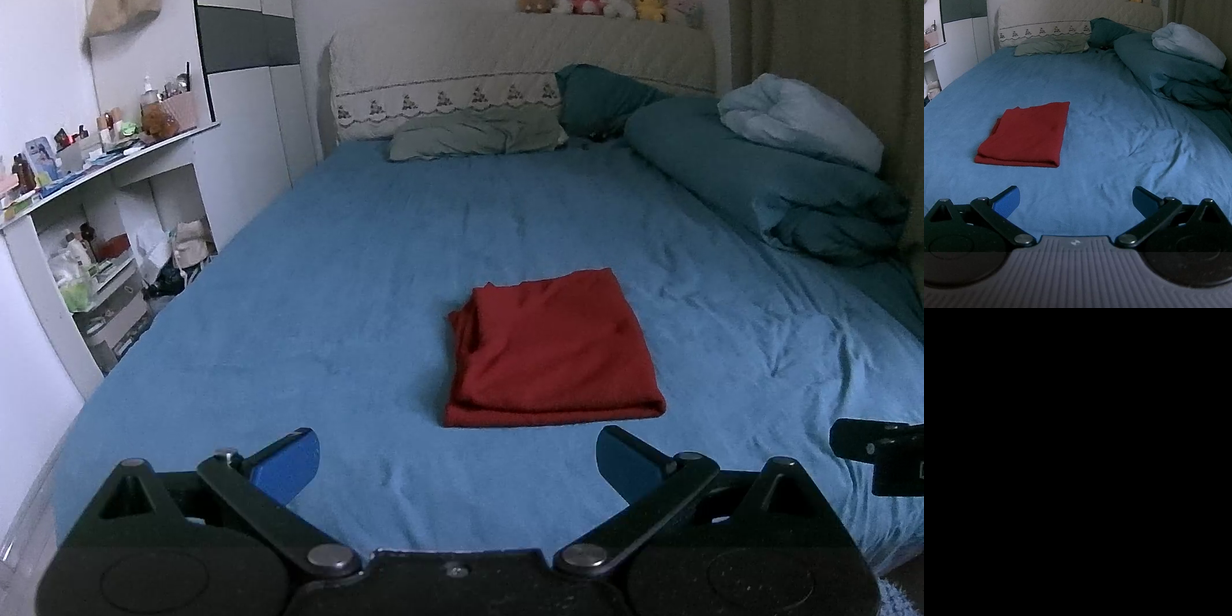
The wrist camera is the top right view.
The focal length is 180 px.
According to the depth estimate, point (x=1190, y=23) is 109.4 centimetres from the camera.
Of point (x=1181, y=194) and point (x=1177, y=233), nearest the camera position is point (x=1177, y=233).
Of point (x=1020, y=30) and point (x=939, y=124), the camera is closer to point (x=939, y=124).
